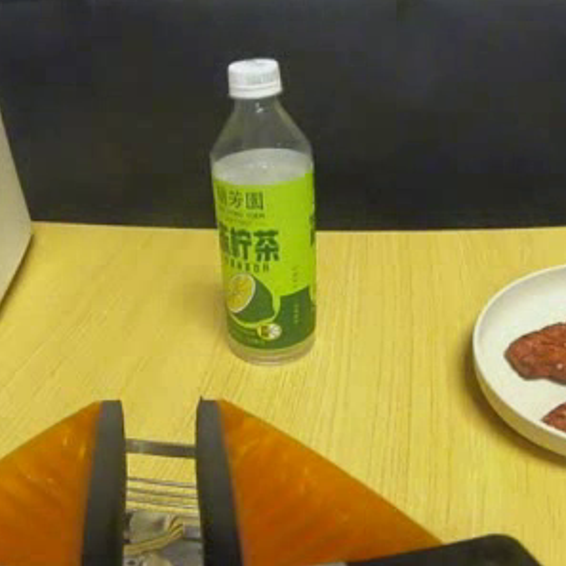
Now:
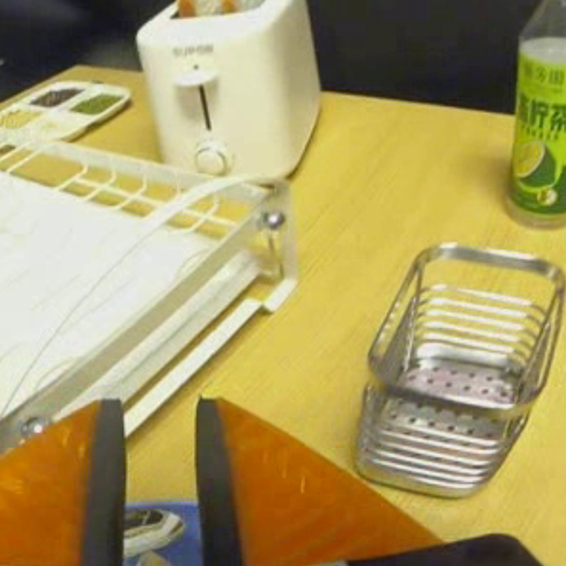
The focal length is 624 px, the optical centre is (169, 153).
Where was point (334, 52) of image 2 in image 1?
[53, 176]
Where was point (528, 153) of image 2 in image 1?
[238, 287]
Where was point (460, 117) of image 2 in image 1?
[185, 240]
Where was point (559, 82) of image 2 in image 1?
[259, 206]
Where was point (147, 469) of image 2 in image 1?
out of view
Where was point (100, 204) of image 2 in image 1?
out of view
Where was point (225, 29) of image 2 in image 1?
out of view
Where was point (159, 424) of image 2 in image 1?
out of view
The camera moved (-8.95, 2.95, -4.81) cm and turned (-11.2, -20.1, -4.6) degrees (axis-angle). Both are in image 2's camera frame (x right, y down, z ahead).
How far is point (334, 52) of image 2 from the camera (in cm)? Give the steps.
Same point in image 1: (53, 176)
Lens distortion: too large to triangulate
Depth by eye ≈ 72.6 cm
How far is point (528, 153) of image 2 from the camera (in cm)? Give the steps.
Same point in image 1: (238, 287)
Lens distortion: too large to triangulate
Depth by eye ≈ 38.3 cm
